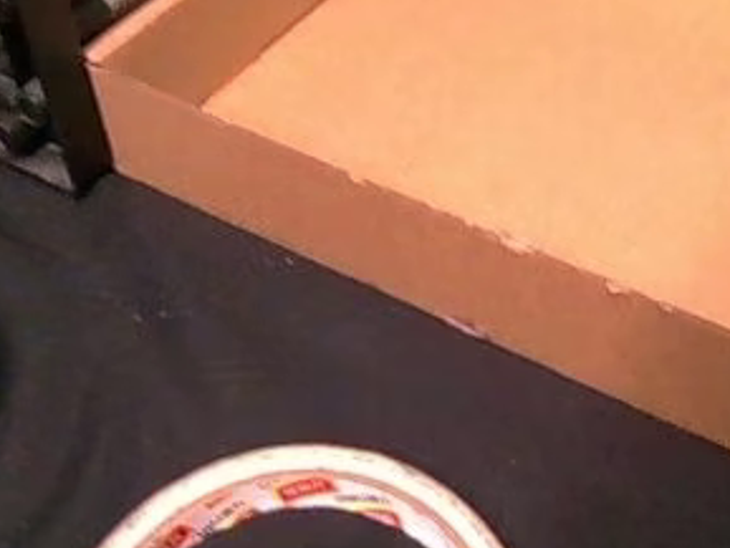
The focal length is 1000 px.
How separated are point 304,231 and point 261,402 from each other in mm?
48

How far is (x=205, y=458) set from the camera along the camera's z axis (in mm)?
227

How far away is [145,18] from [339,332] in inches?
4.08

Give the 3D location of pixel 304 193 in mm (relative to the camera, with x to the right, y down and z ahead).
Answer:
(-14, -20, 249)

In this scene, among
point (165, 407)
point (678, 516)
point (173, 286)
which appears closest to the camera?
point (678, 516)

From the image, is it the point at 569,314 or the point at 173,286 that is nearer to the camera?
the point at 569,314

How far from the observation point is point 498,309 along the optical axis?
9.23 inches

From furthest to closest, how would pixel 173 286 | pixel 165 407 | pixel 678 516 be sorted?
pixel 173 286 > pixel 165 407 > pixel 678 516

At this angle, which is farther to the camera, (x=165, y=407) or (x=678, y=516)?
(x=165, y=407)

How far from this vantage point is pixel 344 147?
0.299 m

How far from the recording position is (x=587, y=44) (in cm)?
33.4

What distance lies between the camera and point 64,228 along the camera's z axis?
0.279m

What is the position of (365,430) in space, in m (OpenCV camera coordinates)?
(0.000, 0.036, 0.231)

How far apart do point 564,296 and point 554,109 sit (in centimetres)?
10.8

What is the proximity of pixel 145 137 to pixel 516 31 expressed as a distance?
5.36 inches

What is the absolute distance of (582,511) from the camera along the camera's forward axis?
0.213 m

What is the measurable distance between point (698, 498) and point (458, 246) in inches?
3.09

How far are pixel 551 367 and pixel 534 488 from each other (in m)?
0.033

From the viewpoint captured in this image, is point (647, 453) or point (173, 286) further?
point (173, 286)

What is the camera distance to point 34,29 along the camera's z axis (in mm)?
250

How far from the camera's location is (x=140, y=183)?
291 millimetres

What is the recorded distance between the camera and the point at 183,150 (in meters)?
0.267

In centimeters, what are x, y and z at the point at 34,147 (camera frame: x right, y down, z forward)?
(-9.2, -3.5, 29.3)
